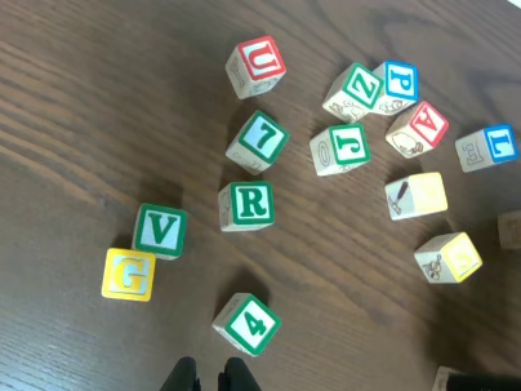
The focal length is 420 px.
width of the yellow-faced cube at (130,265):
2.9 centimeters
